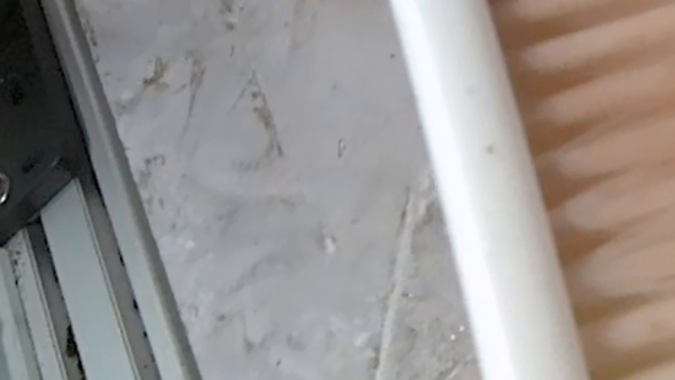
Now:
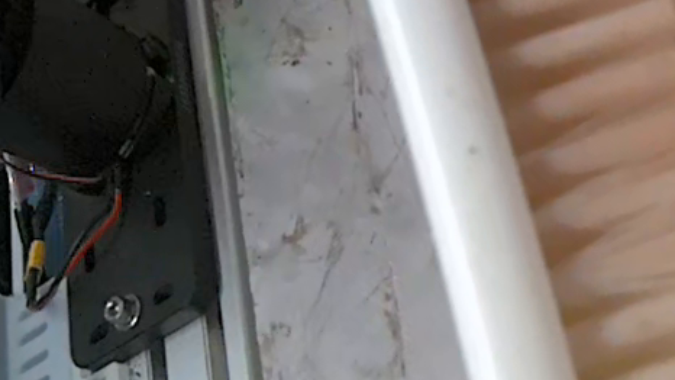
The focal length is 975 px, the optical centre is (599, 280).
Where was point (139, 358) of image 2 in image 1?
[17, 238]
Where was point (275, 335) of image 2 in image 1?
[151, 168]
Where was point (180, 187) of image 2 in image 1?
[33, 67]
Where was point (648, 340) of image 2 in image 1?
moved
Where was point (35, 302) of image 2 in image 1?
out of view
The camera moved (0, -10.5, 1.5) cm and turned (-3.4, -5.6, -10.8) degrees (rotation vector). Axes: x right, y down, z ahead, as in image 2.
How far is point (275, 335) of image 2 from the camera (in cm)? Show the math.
Same point in image 1: (151, 168)
Lens distortion: small, but non-square pixels can throw off triangulation
Depth by eye ≈ 35.5 cm
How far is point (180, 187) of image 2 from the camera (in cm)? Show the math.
Same point in image 1: (33, 67)
Lens distortion: small, but non-square pixels can throw off triangulation
Depth by eye ≈ 38.3 cm
